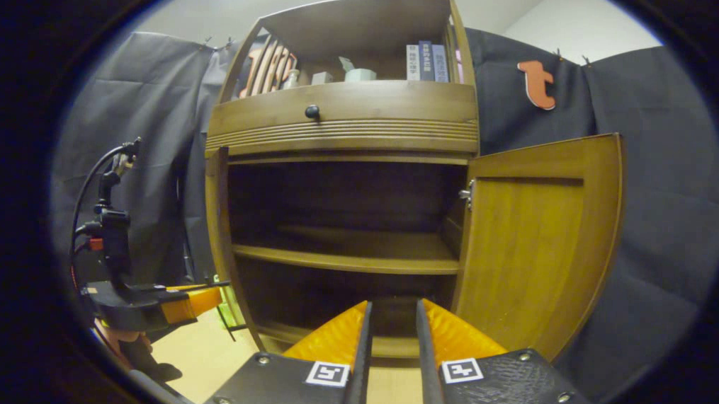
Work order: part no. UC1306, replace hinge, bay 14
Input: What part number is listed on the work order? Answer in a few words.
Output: UC1306
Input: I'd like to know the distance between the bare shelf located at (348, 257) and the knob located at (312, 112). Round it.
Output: Around 33cm
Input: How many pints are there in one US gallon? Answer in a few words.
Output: 8 pints
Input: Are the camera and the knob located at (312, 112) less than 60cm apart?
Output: Yes
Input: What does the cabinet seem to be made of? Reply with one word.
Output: Wood
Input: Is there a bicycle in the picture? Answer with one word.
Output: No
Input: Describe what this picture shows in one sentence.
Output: A gripper with orange-lined fingers faces an open wooden cabinet with empty lower shelves and a few items on top, with dark curtains behind it.
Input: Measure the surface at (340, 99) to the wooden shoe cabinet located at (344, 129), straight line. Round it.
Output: Around 6cm
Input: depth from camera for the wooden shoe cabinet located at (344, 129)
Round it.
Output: Around 35cm
